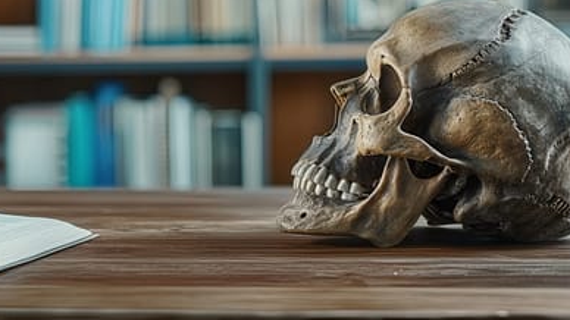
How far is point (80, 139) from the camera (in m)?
2.969
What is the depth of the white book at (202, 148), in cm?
296.5
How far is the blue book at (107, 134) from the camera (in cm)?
296.7
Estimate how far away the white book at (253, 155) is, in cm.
293.6
